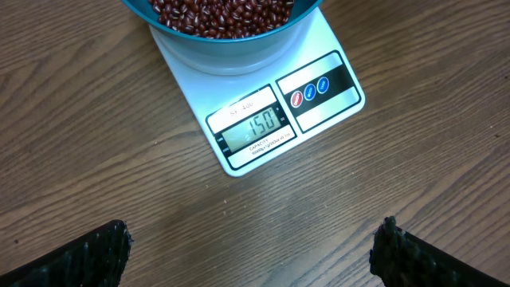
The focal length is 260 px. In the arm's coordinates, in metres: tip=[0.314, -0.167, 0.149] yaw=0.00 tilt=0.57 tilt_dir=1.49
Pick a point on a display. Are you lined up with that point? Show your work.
Display: pixel (260, 123)
Going straight down, the gripper lands at: (246, 198)
Gap right in the picture ≈ 0.012 m
Gap up in the picture ≈ 0.069 m
Picture right, in the arm's axes = (cos(yaw), sin(yaw)) = (cos(0.00), sin(0.00)) = (1.000, 0.000)
Picture up, in the arm's axes = (-sin(yaw), cos(yaw)) = (0.000, 1.000)
Move = gap right × picture right + gap up × picture up = 0.012 × (1.000, 0.000) + 0.069 × (0.000, 1.000) = (0.012, 0.069) m
New position = tip + move = (0.314, -0.167) + (0.012, 0.069) = (0.326, -0.098) m
Distance to move = √(0.012² + 0.069²) = 0.070 m
Lined up (within 0.02 m)? 0.070 ≥ 0.02, so no
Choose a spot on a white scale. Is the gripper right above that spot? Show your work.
White scale: pixel (263, 108)
Going straight down, the gripper lands at: (246, 198)
Gap right in the picture ≈ 0.014 m
Gap up in the picture ≈ 0.082 m
Picture right, in the arm's axes = (cos(yaw), sin(yaw)) = (cos(0.00), sin(0.00)) = (1.000, 0.000)
Picture up, in the arm's axes = (-sin(yaw), cos(yaw)) = (0.000, 1.000)
Move = gap right × picture right + gap up × picture up = 0.014 × (1.000, 0.000) + 0.082 × (0.000, 1.000) = (0.014, 0.082) m
New position = tip + move = (0.314, -0.167) + (0.014, 0.082) = (0.328, -0.085) m
Distance to move = √(0.014² + 0.082²) = 0.083 m
Lined up (within 0.02 m)? 0.083 ≥ 0.02, so no
